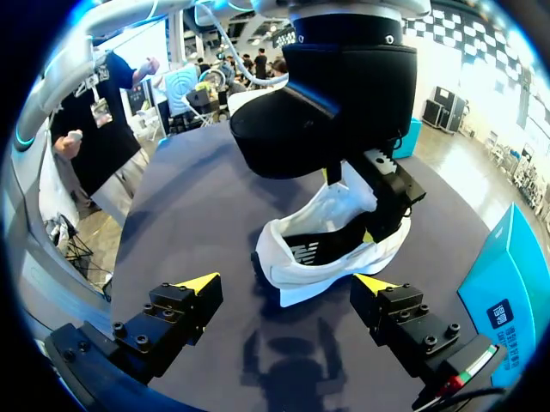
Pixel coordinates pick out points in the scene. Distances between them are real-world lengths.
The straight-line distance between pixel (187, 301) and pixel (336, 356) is 0.216 meters.
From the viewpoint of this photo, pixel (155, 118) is 2.852 meters away.
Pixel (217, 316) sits 0.216 meters from the camera.
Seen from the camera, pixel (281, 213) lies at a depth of 0.353 meters.
